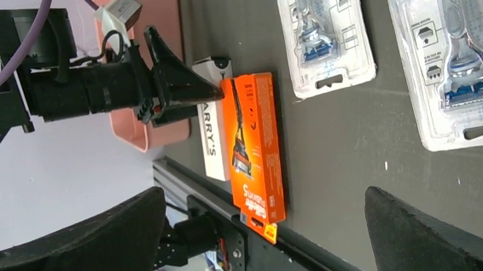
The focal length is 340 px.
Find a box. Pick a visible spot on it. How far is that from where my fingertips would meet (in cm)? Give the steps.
Where the fingertips would meet: at (264, 193), depth: about 14.9 cm
Box: at (249, 101), depth: about 39.1 cm
Ahead = object depth - fingertip depth = 39.1 - 14.9 = 24.2 cm
Right of the fingertips: about -2.4 cm
Down from the fingertips: about -7.4 cm
Straight-line distance = sqrt(ahead^2 + right^2 + down^2) = sqrt(24.2^2 + (-2.4)^2 + (-7.4)^2) = 25.4 cm
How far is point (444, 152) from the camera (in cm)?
25.2
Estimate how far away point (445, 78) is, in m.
0.23
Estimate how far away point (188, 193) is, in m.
0.66
